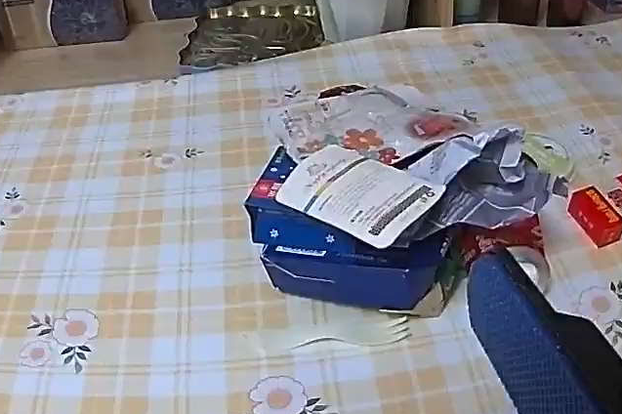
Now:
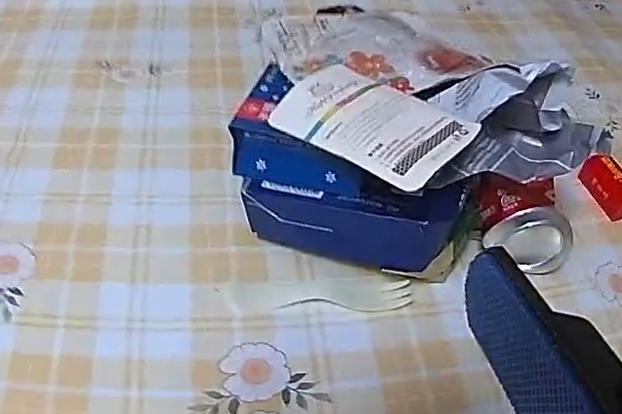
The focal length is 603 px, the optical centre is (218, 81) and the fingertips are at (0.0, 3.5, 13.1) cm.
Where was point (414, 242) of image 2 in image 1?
[400, 287]
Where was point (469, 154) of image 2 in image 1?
[442, 210]
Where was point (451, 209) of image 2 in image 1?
[432, 256]
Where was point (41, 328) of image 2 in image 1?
[105, 376]
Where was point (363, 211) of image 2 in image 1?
[357, 265]
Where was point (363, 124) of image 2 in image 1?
[348, 195]
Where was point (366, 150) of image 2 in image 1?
[349, 217]
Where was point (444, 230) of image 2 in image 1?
[429, 274]
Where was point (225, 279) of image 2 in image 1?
[252, 328]
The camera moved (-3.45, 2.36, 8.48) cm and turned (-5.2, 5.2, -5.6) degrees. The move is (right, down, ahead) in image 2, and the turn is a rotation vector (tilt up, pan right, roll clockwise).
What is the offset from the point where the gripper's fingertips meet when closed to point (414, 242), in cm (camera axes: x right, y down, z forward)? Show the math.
Same point in image 1: (400, 287)
Lens distortion: noticeable, but triangulation still works here
With the camera's turn undone = (400, 287) rotated by (5.2, -5.2, 5.6) degrees = (321, 237)
Parallax in x = 321 - 414 = -93 px
Pixels from centre = 321 - 218 = 103 px
Depth = (focal length * move right - pixels from centre * move ahead) / parallax = (603 * (-3.45) - 103 * 8.48) / (-93) = (-2080.35 - 873.44) / (-93) = -2953.79 / (-93) = 31.8 cm
Right of the camera: about 11.0 cm
Down from the camera: about 9.0 cm
Offset = (right, down, depth) - fingertips = (11.0, 9.0, 31.8) - (0.0, 3.5, 13.1) = (11.0, 5.5, 18.7) cm
Between the fingers? no
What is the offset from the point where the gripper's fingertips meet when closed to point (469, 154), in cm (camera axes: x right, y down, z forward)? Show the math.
Same point in image 1: (442, 210)
Lens distortion: noticeable, but triangulation still works here
With the camera's turn undone = (442, 210) rotated by (5.2, -5.2, 5.6) degrees = (368, 169)
Parallax in x = 368 - 469 = -101 px
Pixels from centre = 368 - 218 = 150 px
Depth = (focal length * move right - pixels from centre * move ahead) / parallax = (603 * (-3.45) - 150 * 8.48) / (-101) = (-2080.35 - 1272) / (-101) = -3352.35 / (-101) = 33.2 cm
Right of the camera: about 14.8 cm
Down from the camera: about 4.3 cm
Offset = (right, down, depth) - fingertips = (14.8, 4.3, 33.2) - (0.0, 3.5, 13.1) = (14.8, 0.8, 20.1) cm
Between the fingers? no
